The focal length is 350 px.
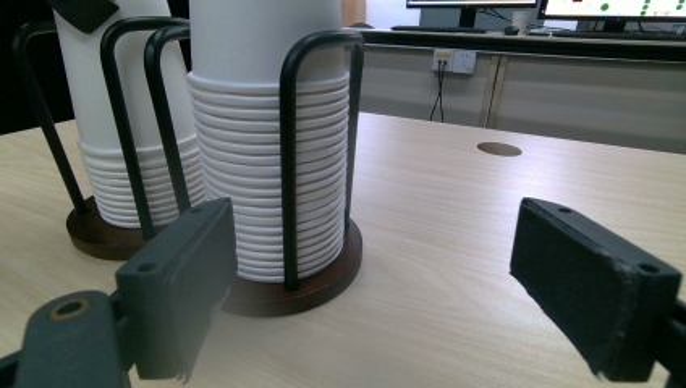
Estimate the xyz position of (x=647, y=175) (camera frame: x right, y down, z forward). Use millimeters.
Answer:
(308, -19, 350)

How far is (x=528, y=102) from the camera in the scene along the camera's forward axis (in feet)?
4.834

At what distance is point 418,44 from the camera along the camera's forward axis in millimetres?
1283

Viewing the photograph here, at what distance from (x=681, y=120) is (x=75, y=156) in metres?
1.818

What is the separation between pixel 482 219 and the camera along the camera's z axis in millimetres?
265

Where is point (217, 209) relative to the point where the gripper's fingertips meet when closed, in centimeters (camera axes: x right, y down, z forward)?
(-4.1, -0.4, -2.2)

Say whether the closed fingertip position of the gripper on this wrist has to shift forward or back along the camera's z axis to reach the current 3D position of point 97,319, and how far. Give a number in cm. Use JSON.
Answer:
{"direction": "back", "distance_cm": 5.7}

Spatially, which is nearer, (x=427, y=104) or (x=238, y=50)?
(x=238, y=50)

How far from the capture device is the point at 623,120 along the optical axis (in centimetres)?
136.6

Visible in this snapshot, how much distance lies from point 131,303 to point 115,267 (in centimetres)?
17.5

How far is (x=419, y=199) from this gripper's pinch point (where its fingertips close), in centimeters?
18.8

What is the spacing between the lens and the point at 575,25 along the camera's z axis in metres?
1.698

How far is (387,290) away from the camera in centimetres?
19.6

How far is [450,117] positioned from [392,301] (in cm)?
156.2

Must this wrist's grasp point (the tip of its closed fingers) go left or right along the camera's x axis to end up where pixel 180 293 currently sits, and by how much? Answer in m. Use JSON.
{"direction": "left", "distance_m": 0.040}

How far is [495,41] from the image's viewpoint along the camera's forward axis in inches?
44.22

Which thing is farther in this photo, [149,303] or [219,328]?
[219,328]

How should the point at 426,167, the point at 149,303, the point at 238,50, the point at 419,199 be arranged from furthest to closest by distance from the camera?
the point at 426,167 → the point at 419,199 → the point at 238,50 → the point at 149,303

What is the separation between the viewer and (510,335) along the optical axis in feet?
0.554

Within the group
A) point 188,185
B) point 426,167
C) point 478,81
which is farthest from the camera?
point 478,81

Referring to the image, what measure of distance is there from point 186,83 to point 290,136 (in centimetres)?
12.5

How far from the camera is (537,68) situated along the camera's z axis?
55.43 inches

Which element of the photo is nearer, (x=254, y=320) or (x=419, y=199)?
(x=254, y=320)

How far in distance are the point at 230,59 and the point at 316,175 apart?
0.060 m

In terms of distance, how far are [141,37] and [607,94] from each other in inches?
65.31

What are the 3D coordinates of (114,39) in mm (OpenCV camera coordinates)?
(-111, -76, 170)

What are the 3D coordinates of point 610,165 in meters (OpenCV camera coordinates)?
(0.288, -0.031, 0.372)
